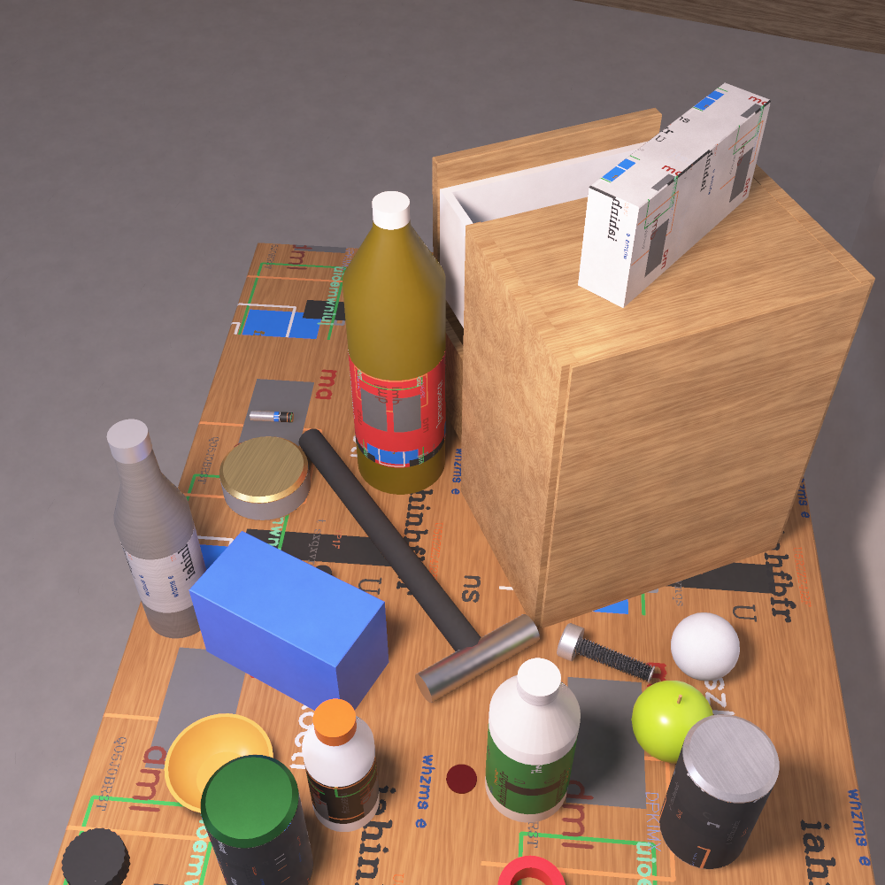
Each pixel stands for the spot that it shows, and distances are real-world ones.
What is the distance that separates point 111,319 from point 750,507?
1879 millimetres

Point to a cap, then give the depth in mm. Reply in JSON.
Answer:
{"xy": [96, 858], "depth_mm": 823}

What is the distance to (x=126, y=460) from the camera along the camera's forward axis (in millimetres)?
824

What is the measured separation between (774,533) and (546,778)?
13.85 inches

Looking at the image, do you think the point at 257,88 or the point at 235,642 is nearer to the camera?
the point at 235,642

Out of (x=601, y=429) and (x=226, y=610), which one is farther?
(x=226, y=610)

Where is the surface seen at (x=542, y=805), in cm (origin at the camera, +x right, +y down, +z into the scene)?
(7.5, 27.5, 84.1)

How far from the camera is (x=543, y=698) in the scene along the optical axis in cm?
75.7

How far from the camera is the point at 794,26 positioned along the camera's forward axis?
132.63 inches

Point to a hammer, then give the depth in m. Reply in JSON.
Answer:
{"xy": [421, 584], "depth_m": 0.983}

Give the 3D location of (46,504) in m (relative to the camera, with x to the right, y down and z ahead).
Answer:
(-0.766, 0.119, 2.148)

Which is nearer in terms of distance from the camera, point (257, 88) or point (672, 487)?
point (672, 487)

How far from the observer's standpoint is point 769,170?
2.92 m

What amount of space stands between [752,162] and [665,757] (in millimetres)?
465

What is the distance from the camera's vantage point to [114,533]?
2.10 metres

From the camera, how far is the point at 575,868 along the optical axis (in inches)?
32.93

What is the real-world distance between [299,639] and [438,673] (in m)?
0.13

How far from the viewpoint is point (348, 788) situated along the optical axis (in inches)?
31.63

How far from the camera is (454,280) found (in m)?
0.99
